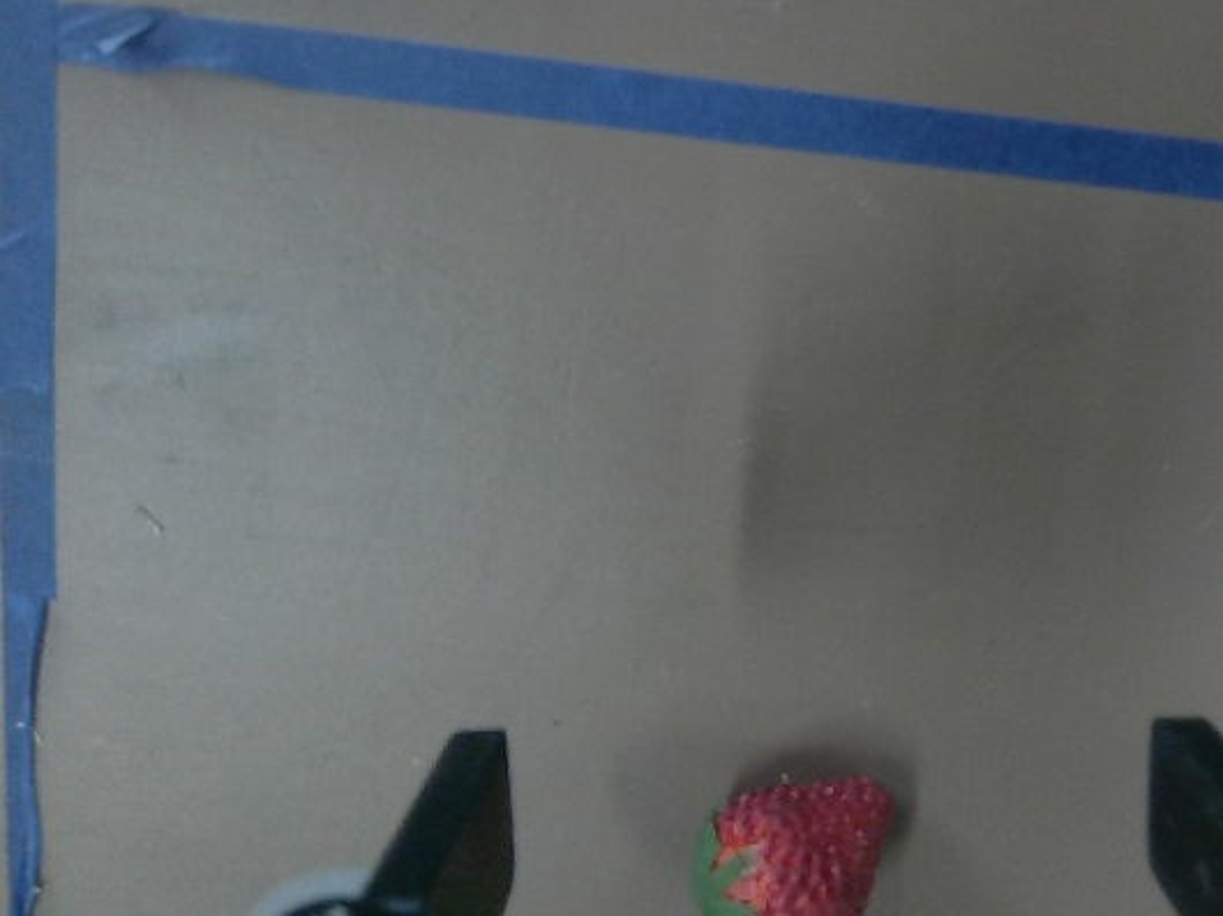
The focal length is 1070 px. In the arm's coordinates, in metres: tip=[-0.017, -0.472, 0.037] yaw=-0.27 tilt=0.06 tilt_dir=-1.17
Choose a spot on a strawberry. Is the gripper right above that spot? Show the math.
Strawberry: pixel (792, 847)
Where the gripper would land: (800, 639)
Offset right in the image: about -0.003 m
Offset up in the image: about -0.029 m
Image right, in the arm's axes = (cos(yaw), sin(yaw)) = (cos(-0.27), sin(-0.27)) = (0.964, -0.267)
Image up, in the arm's axes = (-sin(yaw), cos(yaw)) = (0.267, 0.964)
Move = offset right * image right + offset up * image up = -0.003 * (0.964, -0.267) + (-0.029) * (0.267, 0.964) = (-0.011, -0.027) m
New position = tip + move = (-0.017, -0.472) + (-0.011, -0.027) = (-0.028, -0.499) m
Length of the move = sqrt((-0.011)^2 + (-0.027)^2) = 0.029 m
Lined up (within 0.02 m)? 0.029 >= 0.02, so no
